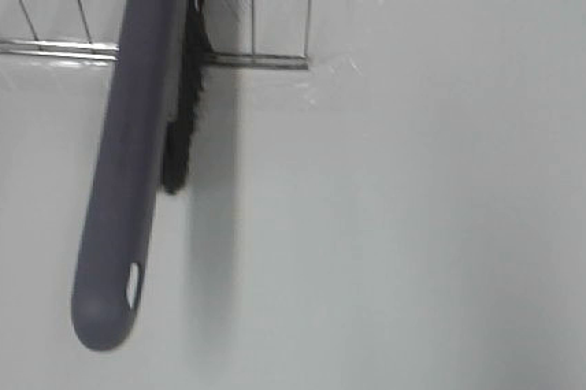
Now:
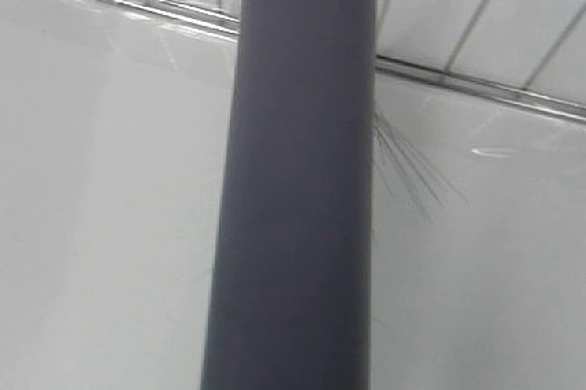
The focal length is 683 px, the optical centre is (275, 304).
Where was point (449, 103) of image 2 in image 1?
hidden
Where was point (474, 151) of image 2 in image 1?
hidden
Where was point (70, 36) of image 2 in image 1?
out of view
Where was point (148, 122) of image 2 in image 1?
out of view
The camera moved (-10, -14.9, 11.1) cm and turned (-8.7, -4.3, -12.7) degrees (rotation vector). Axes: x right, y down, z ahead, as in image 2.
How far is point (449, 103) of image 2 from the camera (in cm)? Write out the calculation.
Match in image 1: hidden, so can't triangulate
Depth ≈ 33.4 cm
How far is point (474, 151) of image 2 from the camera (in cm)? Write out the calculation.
Match in image 1: hidden, so can't triangulate
Depth ≈ 33.2 cm
